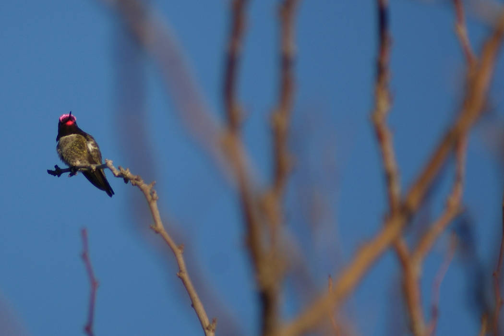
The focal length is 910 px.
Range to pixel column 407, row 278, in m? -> Depth: 0.332 m.
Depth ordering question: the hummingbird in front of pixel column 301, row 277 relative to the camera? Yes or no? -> No
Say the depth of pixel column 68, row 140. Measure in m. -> Its depth is about 0.780 m.
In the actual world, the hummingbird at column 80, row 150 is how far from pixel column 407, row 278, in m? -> It comes to 0.482 m.
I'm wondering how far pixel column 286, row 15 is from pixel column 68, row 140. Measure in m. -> Best guess: 0.488 m.
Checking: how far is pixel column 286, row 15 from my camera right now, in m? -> The camera is 0.323 m from pixel column 286, row 15.
